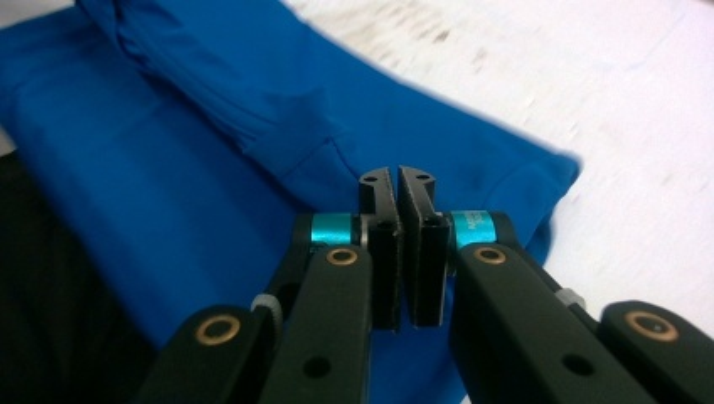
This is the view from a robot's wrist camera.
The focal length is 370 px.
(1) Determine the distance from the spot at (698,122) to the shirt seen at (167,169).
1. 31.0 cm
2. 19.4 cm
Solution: 1.
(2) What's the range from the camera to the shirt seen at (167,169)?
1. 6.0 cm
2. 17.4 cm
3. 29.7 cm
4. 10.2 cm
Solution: 2.
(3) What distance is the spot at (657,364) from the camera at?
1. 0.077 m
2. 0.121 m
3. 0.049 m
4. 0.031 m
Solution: 3.
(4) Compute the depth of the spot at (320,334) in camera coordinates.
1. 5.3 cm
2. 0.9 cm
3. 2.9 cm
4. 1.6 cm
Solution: 1.
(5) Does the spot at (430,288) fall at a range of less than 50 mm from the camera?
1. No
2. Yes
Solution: 1.
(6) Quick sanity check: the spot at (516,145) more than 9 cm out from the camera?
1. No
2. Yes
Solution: 2.
